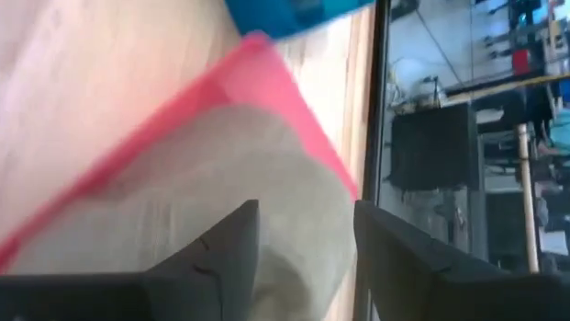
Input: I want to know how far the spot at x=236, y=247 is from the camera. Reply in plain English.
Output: The spot at x=236, y=247 has a depth from the camera of 7.0 centimeters.
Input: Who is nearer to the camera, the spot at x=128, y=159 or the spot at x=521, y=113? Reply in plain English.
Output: The spot at x=128, y=159 and the spot at x=521, y=113 differ in depth, and the closer of them is the spot at x=128, y=159.
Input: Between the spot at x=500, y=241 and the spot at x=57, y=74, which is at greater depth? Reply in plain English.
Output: As for the spot at x=500, y=241 and the spot at x=57, y=74, the farther away is the spot at x=500, y=241.
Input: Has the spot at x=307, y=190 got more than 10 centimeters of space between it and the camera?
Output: Yes.
